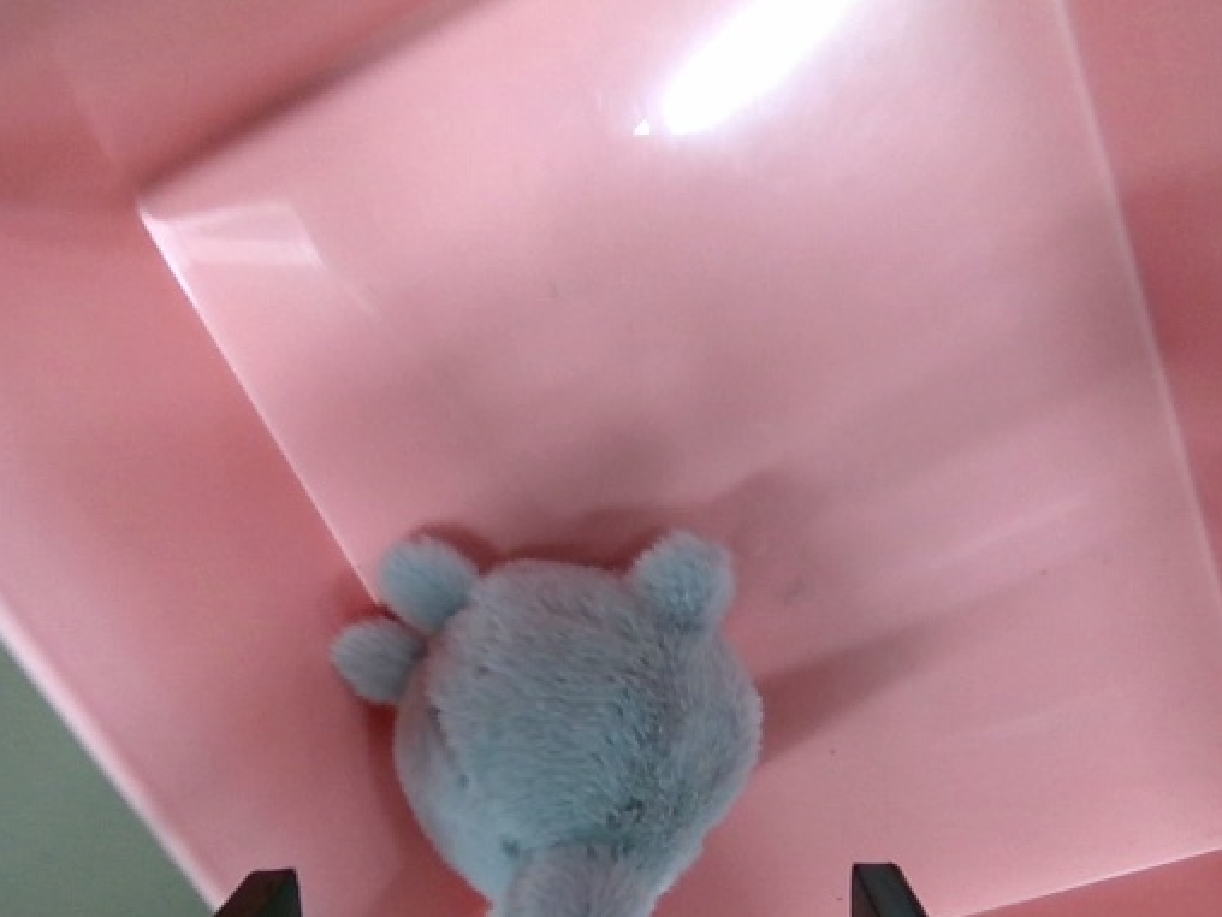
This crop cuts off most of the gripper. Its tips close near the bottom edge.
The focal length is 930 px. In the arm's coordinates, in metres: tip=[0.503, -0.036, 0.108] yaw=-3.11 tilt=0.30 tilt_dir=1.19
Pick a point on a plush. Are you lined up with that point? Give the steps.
Plush: at (573, 742)
Going straight down, the gripper lands at: (611, 733)
Gap right in the picture: about -0.009 m
Gap up in the picture: about -0.002 m
Picture right, in the arm's axes = (cos(yaw), sin(yaw)) = (cos(-3.11), sin(-3.11)) = (-1.000, -0.032)
Picture up, in the arm's axes = (-sin(yaw), cos(yaw)) = (0.032, -1.000)
Move = gap right * picture right + gap up * picture up = -0.009 * (-1.000, -0.032) + (-0.002) * (0.032, -1.000) = (0.009, 0.002) m
Goal = tip + move = (0.503, -0.036) + (0.009, 0.002) = (0.512, -0.034) m
Distance to move = sqrt(0.009^2 + 0.002^2) = 0.009 m
Lined up (within 0.02 m)? 0.009 < 0.02, so yes
